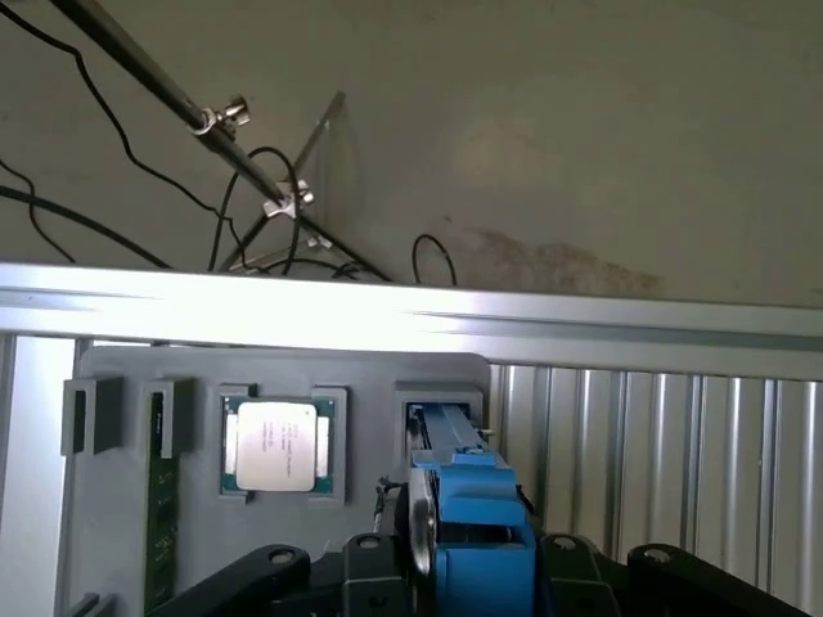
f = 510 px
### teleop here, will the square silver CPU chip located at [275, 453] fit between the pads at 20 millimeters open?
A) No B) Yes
A)

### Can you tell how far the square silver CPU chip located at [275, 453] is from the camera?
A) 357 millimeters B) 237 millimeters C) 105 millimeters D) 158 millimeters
B)

